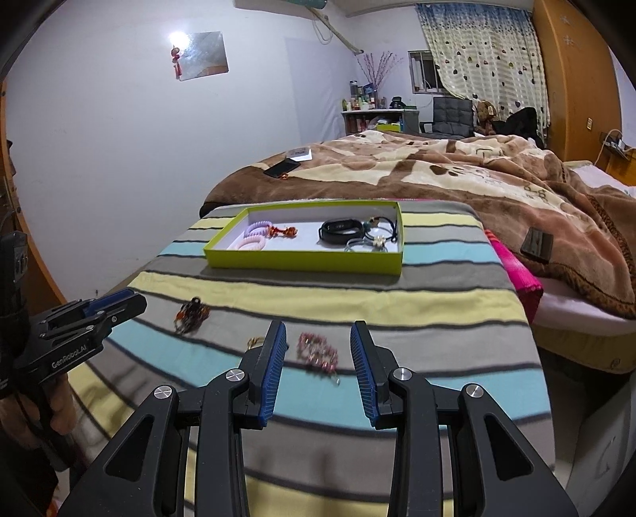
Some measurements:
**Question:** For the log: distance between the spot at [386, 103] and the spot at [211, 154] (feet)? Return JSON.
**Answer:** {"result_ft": 6.7}

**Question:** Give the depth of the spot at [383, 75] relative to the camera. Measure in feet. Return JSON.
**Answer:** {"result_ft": 6.9}

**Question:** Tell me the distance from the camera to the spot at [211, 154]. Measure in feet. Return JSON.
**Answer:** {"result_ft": 4.8}

